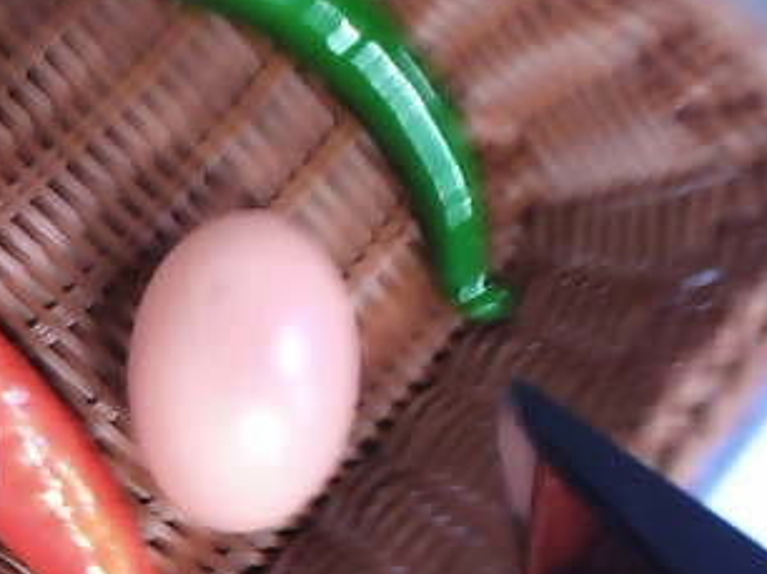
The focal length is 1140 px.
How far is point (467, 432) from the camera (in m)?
0.235
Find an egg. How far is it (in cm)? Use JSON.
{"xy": [244, 339], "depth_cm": 21.1}
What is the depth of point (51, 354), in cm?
24.5
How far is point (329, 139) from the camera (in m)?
0.259
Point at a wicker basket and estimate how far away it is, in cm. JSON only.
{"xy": [66, 119], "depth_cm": 25.3}
